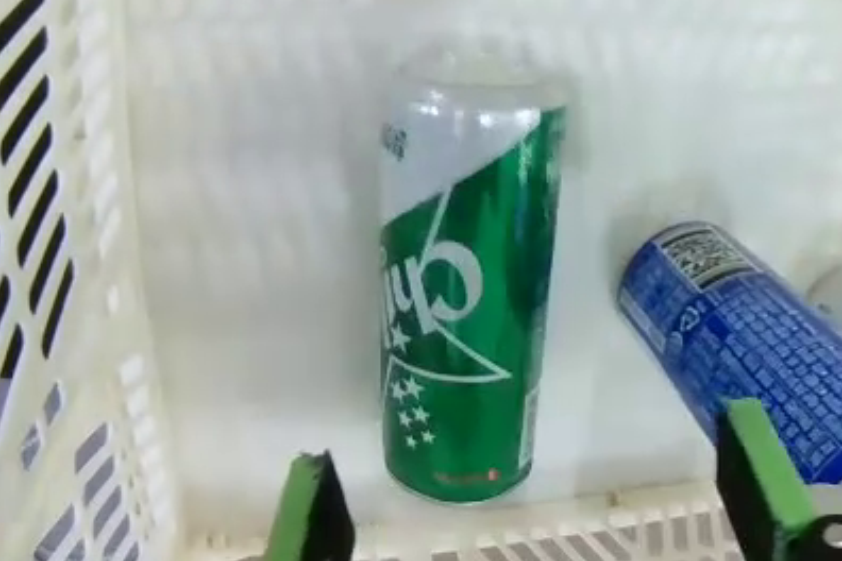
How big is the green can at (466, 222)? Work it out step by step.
Actual size ~ 14.7 cm
Opposite edges: (448, 502), (478, 50)
Size in pixels = sqrt((478 - 448)**2 + (502 - 50)**2) = 453 px
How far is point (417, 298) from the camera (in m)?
0.223
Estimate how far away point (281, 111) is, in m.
0.230
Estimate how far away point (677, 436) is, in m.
0.316
